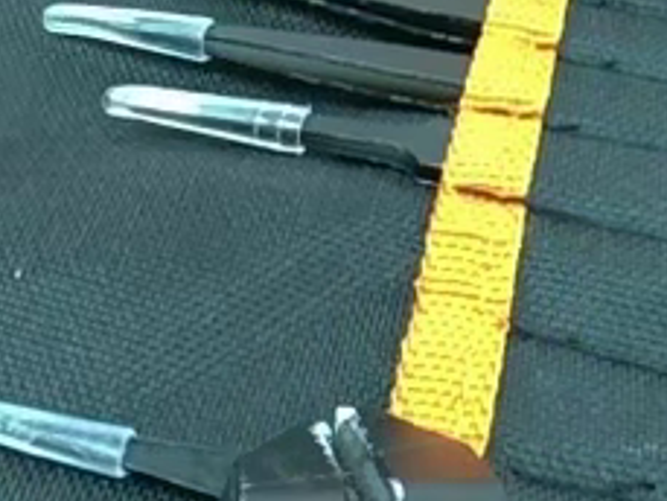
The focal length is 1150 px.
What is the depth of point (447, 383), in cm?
11.3
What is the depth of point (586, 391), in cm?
11.4
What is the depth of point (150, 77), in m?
0.15
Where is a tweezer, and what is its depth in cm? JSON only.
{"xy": [339, 62], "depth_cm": 14.4}
